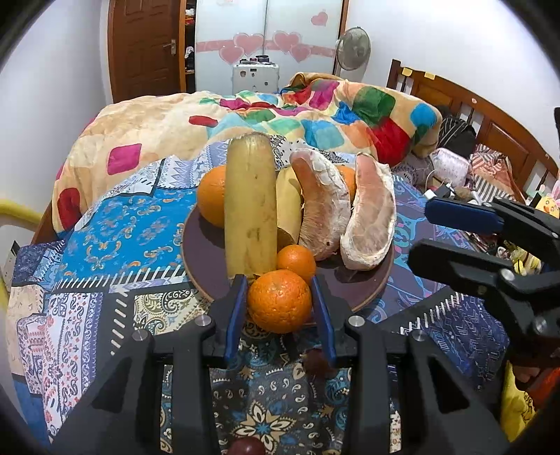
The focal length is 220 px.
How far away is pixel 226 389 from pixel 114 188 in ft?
1.320

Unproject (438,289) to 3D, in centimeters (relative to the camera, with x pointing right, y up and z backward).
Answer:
(15.7, -6.3, -16.5)

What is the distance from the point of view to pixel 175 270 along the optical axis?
0.169m

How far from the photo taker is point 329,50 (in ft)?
5.155

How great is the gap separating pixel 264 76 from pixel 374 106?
1.133 m

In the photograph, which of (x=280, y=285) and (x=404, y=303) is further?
(x=404, y=303)

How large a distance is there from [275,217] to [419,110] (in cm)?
64.3

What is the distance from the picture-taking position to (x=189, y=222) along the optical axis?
191mm

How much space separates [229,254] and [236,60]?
200.4cm

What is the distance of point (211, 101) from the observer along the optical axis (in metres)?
0.682

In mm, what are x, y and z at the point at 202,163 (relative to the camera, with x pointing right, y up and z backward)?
(-149, 119, -379)

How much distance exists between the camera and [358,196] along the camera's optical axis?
0.557 ft

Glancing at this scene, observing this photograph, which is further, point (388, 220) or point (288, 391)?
point (388, 220)

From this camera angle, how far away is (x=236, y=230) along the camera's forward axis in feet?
0.435

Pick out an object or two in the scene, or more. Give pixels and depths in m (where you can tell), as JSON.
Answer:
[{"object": "plate", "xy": [202, 252], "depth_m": 0.175}, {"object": "dark red fruit", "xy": [247, 446]}, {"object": "banana", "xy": [288, 209], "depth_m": 0.179}, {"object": "patterned cloth", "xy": [115, 223], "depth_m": 0.200}, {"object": "long yellow fruit", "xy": [250, 207], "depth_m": 0.133}, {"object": "bigger orange", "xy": [211, 200], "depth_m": 0.172}]

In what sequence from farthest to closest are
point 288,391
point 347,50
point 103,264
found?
point 347,50, point 103,264, point 288,391

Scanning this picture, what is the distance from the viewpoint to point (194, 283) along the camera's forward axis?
0.142 m

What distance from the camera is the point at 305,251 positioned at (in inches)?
5.94
